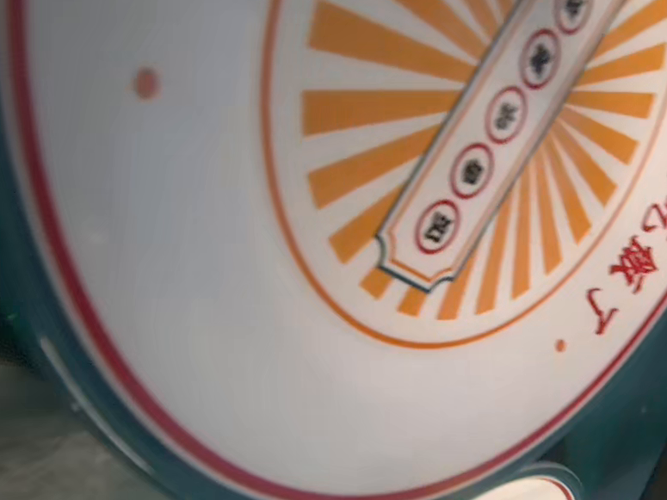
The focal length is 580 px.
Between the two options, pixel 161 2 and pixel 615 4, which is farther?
pixel 615 4

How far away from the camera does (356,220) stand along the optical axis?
0.118 m

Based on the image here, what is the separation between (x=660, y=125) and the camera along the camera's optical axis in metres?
0.157

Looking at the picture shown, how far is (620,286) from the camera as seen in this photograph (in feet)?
0.562

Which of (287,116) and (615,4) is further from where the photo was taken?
(615,4)

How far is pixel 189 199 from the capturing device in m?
0.093

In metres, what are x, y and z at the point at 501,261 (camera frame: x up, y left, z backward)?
(-0.003, -0.045, -0.148)

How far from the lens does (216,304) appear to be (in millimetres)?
103

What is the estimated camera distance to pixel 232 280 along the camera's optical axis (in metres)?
0.104

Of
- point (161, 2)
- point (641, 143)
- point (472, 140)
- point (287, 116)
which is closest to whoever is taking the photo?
point (161, 2)

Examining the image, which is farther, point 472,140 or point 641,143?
point 641,143

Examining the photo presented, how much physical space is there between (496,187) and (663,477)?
17.1 centimetres

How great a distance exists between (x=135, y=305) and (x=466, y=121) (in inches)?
2.78

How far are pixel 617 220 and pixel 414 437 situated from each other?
88mm

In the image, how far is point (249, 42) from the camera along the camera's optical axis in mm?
90

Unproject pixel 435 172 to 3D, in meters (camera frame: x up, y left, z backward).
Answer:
(0.015, -0.023, -0.124)

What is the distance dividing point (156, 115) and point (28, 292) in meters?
0.025

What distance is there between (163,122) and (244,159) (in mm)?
15

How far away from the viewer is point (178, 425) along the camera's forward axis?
0.332 ft

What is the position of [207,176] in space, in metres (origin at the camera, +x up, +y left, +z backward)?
(0.010, 0.017, -0.094)

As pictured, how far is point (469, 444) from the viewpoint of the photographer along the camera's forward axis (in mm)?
152

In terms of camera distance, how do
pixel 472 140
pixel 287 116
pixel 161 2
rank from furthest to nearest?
pixel 472 140 > pixel 287 116 > pixel 161 2
